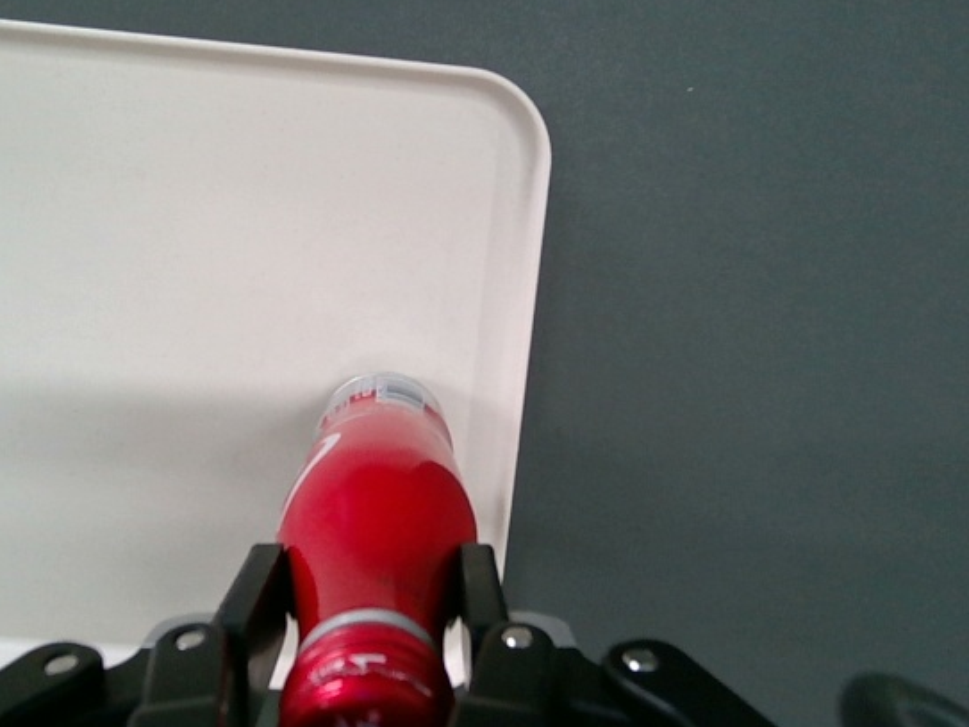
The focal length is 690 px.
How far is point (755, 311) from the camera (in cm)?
29.3
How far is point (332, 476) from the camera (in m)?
0.150
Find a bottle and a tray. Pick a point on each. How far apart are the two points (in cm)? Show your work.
Bottle: at (372, 502), depth ≈ 13.9 cm
Tray: at (95, 274), depth ≈ 27.4 cm
Offset in the image plane ≈ 13.2 cm
Depth offset = 27.4 − 13.9 = 13.5 cm
Straight-line distance = √(offset in the image plane² + depth offset²) = √(13.2² + 13.5²) = 18.9 cm
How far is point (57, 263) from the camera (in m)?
0.273
